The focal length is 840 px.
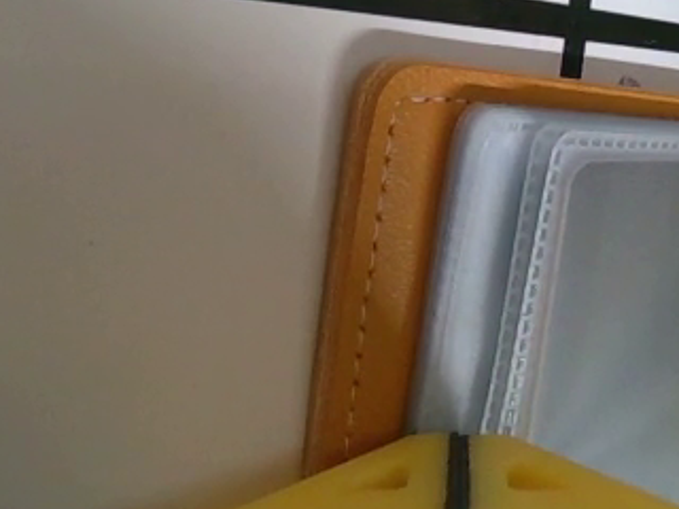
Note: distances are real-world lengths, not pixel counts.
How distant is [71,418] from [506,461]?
4.0 centimetres

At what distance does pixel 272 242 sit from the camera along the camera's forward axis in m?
0.082

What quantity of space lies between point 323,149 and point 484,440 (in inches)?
1.36

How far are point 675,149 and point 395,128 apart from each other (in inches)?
1.45

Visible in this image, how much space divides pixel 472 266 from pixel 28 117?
0.044 meters

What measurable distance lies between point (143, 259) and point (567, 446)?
0.055 m

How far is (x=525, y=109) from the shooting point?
0.292 feet

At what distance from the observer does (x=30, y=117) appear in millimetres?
67

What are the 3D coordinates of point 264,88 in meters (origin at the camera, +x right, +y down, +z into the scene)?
(-0.007, -0.015, 0.077)

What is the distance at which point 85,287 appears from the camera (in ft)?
0.242

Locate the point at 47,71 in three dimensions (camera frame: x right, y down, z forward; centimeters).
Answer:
(-2.2, -1.4, 6.7)

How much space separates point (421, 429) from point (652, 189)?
1.49 inches

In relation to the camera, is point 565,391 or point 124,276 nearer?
point 124,276

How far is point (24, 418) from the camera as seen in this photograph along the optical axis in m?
0.074

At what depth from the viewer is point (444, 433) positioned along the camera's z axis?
92mm

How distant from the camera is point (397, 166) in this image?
3.30 inches

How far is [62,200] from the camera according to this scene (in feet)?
0.232

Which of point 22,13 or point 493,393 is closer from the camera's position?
point 22,13

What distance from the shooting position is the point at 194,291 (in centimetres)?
7.9

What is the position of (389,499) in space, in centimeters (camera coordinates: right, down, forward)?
(0.5, 2.2, 7.7)
